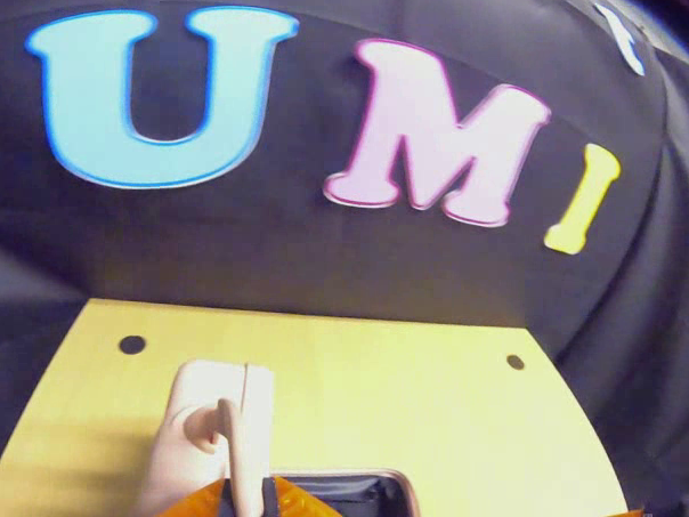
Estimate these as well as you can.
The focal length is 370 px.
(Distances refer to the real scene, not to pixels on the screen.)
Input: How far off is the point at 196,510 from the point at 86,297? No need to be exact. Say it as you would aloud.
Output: seventy-three centimetres
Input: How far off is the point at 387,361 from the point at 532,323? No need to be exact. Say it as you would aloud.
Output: forty-seven centimetres
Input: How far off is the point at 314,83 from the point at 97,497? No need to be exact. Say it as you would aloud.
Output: seventy centimetres
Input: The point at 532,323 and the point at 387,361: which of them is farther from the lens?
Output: the point at 532,323
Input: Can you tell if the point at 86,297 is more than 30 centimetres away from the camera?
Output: yes
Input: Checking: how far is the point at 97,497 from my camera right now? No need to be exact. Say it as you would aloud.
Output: thirty centimetres
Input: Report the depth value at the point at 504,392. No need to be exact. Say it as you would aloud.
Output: seventy-two centimetres
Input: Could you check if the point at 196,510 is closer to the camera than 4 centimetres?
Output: no
